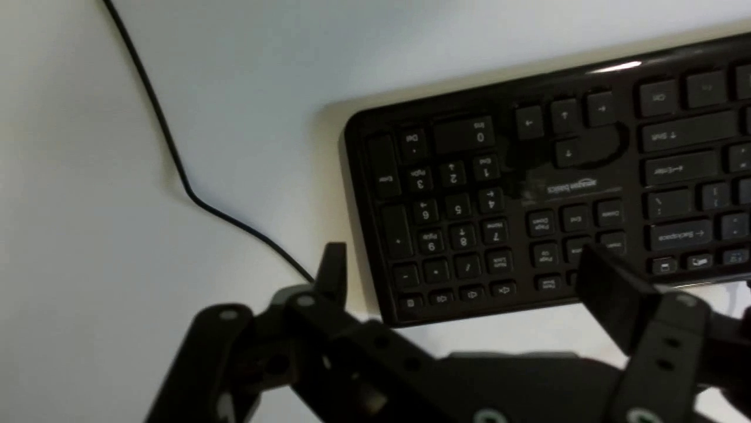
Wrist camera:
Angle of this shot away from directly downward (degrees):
18
